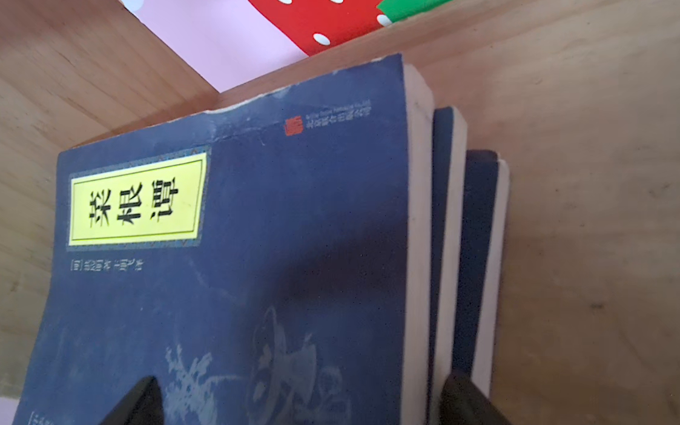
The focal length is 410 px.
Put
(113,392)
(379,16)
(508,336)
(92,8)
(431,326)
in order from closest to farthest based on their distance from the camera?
1. (431,326)
2. (508,336)
3. (113,392)
4. (92,8)
5. (379,16)

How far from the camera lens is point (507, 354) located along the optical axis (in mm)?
124

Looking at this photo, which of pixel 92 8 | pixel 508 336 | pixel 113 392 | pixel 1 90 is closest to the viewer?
pixel 508 336

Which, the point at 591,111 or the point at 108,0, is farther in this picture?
the point at 108,0

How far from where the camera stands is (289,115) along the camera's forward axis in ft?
0.403

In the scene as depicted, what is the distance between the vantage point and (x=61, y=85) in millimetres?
197

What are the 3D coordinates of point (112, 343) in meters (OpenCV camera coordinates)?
(-0.087, 0.046, 0.152)

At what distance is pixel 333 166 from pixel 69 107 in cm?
17.3

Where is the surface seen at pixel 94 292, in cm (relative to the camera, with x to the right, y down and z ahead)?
(-10.3, 3.1, 16.3)

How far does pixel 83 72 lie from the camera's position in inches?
8.15

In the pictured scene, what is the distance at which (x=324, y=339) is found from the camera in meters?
0.102

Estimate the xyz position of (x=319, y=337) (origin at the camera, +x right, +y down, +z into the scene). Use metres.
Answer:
(-0.006, 0.028, 0.103)

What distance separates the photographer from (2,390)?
17.1 cm

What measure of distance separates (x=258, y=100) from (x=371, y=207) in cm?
5.7

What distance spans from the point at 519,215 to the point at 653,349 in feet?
0.147

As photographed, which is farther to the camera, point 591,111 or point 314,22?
point 314,22

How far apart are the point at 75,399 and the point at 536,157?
18.8cm

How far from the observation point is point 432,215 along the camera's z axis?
10.7 cm

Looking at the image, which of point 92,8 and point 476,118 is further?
point 92,8

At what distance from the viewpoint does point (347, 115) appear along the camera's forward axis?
11.1cm

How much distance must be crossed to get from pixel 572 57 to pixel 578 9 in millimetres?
21

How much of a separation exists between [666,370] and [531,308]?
0.097ft

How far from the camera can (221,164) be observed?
0.137 m
